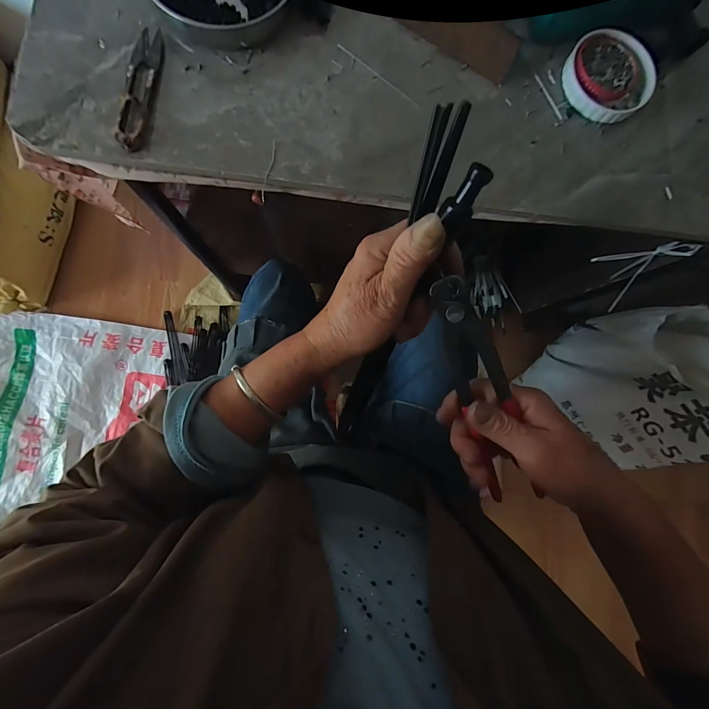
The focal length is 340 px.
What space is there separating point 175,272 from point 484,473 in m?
1.11

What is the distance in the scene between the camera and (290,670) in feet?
0.48

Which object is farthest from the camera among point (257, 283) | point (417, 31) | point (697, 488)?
point (697, 488)

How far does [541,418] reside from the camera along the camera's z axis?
24.6 cm

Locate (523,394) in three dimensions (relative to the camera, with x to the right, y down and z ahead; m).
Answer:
(0.126, 0.030, 0.258)

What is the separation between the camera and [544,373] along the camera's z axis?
1.02 meters

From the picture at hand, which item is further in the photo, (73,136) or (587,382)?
(587,382)

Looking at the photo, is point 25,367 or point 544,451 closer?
point 544,451

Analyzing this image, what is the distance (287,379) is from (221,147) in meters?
0.23

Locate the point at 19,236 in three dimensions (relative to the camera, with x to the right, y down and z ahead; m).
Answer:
(-0.882, -0.310, 0.907)

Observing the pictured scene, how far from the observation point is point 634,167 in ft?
1.16

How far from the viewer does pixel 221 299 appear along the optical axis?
104.1 cm

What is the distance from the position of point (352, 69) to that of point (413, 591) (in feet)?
1.46

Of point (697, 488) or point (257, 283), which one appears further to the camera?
point (697, 488)

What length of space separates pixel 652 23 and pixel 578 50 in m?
0.13

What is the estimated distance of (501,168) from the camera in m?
0.34

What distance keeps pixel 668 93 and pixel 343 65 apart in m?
0.35

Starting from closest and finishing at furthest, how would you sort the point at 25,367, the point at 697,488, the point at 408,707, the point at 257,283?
the point at 408,707
the point at 257,283
the point at 25,367
the point at 697,488

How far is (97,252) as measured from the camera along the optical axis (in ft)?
3.47

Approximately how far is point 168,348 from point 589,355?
119.1 cm

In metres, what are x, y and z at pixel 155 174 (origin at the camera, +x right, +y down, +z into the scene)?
(-0.187, -0.169, 0.323)

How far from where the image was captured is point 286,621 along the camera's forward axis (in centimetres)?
16.5

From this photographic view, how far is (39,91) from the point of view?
0.30 meters
